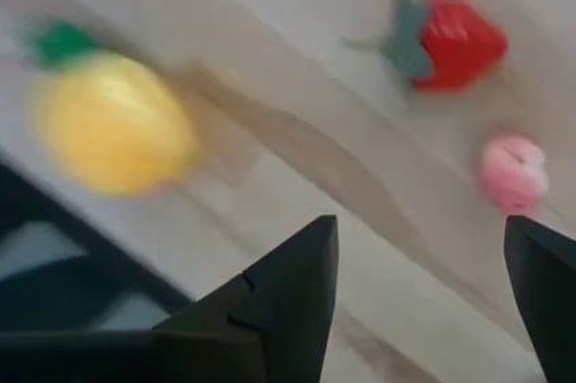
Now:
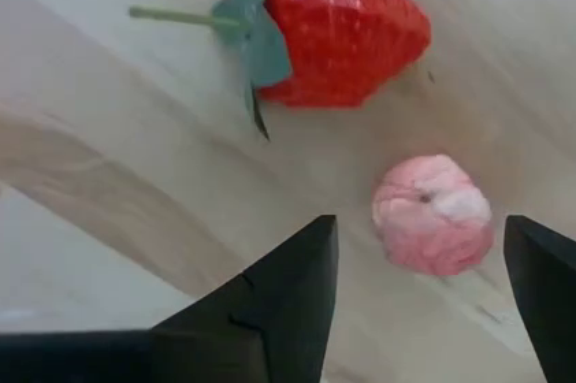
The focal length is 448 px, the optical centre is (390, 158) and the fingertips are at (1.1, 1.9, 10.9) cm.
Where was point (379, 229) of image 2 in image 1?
[481, 180]
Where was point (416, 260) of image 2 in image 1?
[505, 202]
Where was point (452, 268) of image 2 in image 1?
[528, 209]
